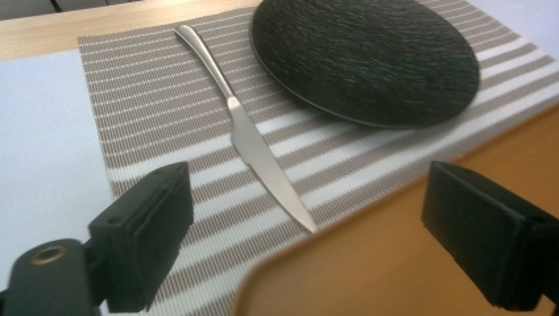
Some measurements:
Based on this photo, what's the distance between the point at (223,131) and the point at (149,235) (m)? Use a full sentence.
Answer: The actual distance between the point at (223,131) and the point at (149,235) is close to 0.150 meters.
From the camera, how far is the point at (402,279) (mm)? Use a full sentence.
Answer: Looking through the camera, the point at (402,279) is about 165 millimeters away.
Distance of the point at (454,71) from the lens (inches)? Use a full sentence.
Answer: From where the picture was taken, the point at (454,71) is about 10.1 inches away.
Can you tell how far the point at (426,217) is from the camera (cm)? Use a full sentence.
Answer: The estimated depth of the point at (426,217) from the camera is 9.4 centimeters.
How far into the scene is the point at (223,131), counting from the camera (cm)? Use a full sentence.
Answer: The distance between the lens and the point at (223,131) is 21.3 centimeters.
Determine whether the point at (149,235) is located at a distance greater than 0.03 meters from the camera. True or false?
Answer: True.
